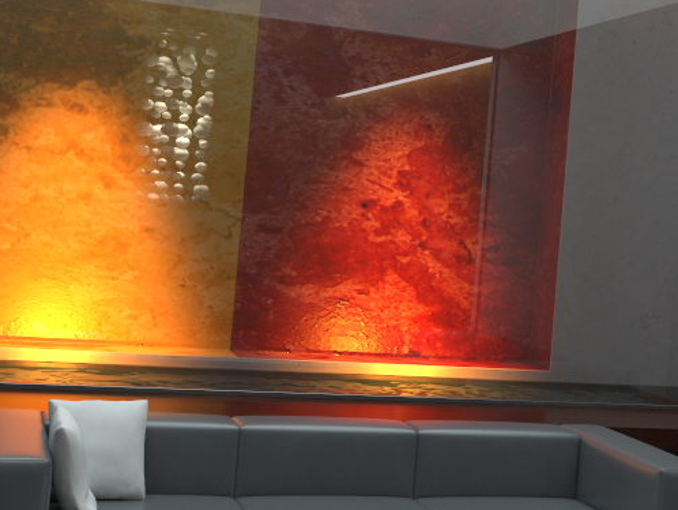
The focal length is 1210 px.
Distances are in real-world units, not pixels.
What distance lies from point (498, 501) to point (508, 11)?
259 centimetres

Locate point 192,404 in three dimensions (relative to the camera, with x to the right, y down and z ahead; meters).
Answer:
(-0.67, 0.68, 5.65)

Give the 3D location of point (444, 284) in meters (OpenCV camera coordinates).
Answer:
(0.55, 0.15, 6.25)

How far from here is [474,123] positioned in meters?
6.24

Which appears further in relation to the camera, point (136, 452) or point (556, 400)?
point (556, 400)

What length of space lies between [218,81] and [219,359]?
1352mm

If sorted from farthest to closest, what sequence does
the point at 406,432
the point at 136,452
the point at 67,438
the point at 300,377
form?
the point at 300,377 > the point at 406,432 > the point at 136,452 > the point at 67,438

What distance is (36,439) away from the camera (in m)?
4.29

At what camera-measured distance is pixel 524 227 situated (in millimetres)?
6353

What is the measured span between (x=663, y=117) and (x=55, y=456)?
3.87 metres

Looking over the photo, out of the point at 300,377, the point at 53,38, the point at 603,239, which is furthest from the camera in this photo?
the point at 603,239

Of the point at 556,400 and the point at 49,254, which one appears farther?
the point at 556,400

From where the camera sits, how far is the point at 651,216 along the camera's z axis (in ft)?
21.5

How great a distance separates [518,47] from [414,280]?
1.35 meters

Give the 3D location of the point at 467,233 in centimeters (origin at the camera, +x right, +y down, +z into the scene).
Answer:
(67, -11, 627)

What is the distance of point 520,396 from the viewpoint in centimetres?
640

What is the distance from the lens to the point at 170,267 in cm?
587

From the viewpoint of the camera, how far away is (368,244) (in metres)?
6.13

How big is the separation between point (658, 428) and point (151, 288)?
8.46 feet

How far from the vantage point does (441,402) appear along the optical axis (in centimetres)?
626

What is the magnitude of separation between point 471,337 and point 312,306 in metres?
0.88

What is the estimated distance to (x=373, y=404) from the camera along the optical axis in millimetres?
6047

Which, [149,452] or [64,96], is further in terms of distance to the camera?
[64,96]
